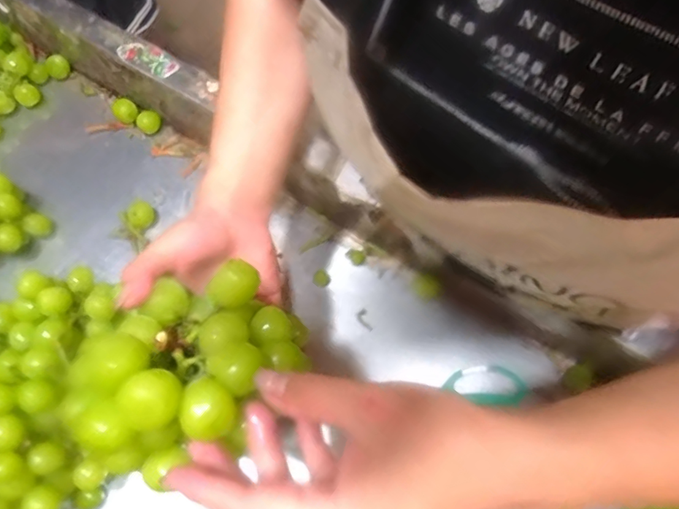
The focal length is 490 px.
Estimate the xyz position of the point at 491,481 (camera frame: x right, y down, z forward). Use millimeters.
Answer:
(59, 88, 188)

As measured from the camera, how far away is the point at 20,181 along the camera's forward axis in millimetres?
527

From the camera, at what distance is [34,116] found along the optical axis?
57.6cm

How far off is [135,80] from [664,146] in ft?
1.586

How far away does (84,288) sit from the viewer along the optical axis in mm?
436

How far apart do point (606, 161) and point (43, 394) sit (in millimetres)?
405

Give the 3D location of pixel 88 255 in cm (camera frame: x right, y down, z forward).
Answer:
(-25.7, 0.1, 49.4)

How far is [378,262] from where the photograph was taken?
47.7 centimetres

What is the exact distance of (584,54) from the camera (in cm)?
16.8

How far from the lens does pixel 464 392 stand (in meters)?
0.438

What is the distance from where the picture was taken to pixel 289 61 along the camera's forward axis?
1.143ft

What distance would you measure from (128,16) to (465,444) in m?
0.844

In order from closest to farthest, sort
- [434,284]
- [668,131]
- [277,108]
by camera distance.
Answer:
[668,131], [277,108], [434,284]

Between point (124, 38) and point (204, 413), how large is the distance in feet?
1.399

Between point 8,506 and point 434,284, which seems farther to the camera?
point 434,284

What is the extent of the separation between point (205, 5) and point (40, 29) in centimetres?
132.0

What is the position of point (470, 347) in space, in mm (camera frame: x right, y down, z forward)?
(122, 87, 455)

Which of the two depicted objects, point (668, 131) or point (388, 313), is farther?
point (388, 313)

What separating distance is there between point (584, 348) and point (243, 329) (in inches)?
13.11

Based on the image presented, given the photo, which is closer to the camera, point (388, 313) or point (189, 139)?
point (388, 313)

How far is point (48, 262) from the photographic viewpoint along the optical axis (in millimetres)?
495

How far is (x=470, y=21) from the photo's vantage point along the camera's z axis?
186mm

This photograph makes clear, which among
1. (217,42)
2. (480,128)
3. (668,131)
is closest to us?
(668,131)
